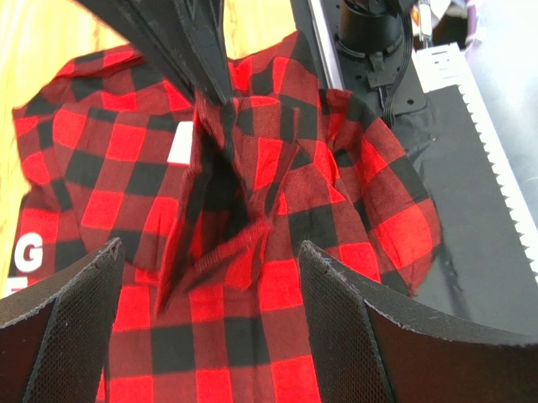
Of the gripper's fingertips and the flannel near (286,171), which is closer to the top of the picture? The flannel near (286,171).
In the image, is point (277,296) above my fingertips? No.
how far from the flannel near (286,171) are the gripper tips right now 8.1 in.
